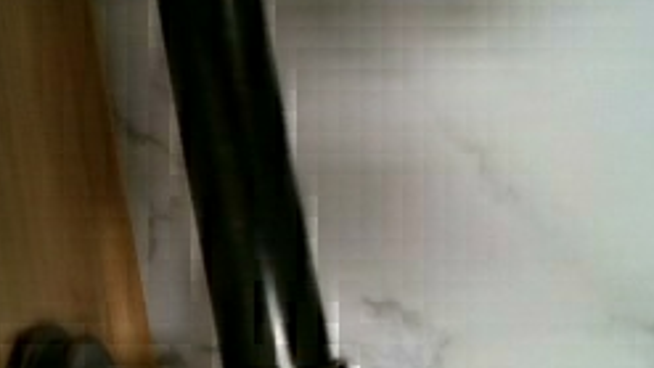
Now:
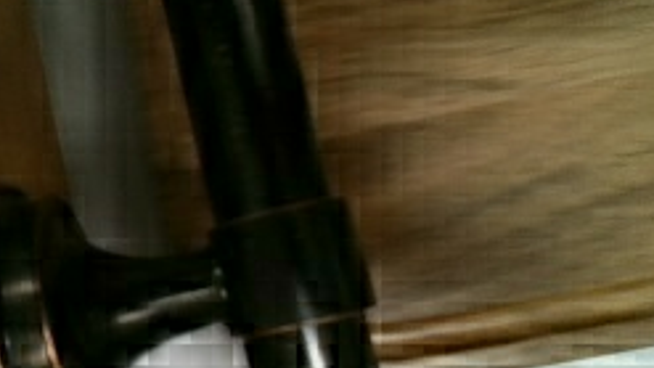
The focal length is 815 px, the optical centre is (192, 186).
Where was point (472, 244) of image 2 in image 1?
out of view
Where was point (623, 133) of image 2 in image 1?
out of view
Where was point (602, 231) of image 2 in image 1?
out of view
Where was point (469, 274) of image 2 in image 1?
out of view
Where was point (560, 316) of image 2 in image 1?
out of view
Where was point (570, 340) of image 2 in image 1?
out of view
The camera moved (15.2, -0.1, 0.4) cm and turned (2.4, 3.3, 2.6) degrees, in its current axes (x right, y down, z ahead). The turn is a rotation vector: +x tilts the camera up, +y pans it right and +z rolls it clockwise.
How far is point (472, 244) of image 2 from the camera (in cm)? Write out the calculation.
Same point in image 1: out of view, so can't triangulate
Depth by eye ≈ 20.5 cm
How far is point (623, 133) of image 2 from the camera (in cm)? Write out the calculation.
Same point in image 1: out of view, so can't triangulate
Depth by eye ≈ 20.2 cm
